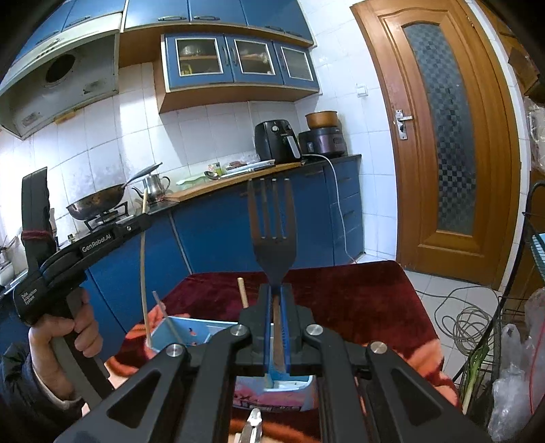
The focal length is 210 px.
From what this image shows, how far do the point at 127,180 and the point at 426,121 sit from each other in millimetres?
1696

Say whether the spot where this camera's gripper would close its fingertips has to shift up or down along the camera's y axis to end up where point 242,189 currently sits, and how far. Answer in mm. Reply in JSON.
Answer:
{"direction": "up", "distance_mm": 232}

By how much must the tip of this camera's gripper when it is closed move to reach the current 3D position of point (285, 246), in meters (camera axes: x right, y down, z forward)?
(0.007, -0.030, 0.000)

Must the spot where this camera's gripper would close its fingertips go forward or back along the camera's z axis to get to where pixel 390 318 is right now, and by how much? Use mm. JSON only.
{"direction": "forward", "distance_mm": 153}

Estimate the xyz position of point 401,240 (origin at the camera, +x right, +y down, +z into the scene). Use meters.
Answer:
(0.856, 0.024, 1.214)

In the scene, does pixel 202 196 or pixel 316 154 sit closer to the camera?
pixel 202 196

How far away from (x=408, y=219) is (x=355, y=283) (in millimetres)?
1011

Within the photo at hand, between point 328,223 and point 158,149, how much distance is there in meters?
1.115

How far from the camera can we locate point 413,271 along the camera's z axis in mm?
1199

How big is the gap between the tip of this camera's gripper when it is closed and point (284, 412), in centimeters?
18.4

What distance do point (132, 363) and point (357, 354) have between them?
40.3 cm

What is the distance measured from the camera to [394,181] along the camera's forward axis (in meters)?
1.174

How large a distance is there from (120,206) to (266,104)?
1235mm

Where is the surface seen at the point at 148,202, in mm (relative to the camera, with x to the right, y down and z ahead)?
(-684, -184, 992)

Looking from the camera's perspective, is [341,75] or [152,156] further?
[341,75]

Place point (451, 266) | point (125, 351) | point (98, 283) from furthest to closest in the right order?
1. point (451, 266)
2. point (98, 283)
3. point (125, 351)

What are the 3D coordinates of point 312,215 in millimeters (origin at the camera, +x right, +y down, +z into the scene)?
(218, -115, 1134)

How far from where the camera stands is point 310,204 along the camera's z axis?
1.105 meters

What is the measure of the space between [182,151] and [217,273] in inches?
36.28

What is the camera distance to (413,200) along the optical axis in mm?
1041

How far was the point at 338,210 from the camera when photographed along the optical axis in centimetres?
126.4

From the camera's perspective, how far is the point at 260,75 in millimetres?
964

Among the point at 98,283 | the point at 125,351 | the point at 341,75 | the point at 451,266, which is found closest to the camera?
the point at 125,351

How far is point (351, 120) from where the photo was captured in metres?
1.220

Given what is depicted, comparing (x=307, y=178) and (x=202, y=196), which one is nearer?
(x=202, y=196)

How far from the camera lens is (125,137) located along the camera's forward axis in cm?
87.4

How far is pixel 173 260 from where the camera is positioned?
2.378ft
